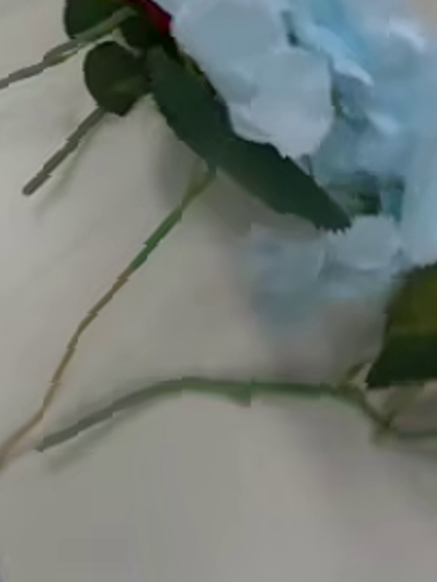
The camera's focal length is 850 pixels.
Give the depth of point (429,461) relative to the camera. Round it. Spell it out.
Answer:
thirty-four centimetres
What's the distance between point (202,27) and point (332,122)? Round it. Spell it out.
Answer:
five centimetres
What depth would a depth sensor at the camera report for point (202,27)? Round it. Spell it out.
Answer:
twenty-seven centimetres
What's the distance from my viewpoint to point (165,174)? Round it. Spell it out.
Answer:
forty-two centimetres
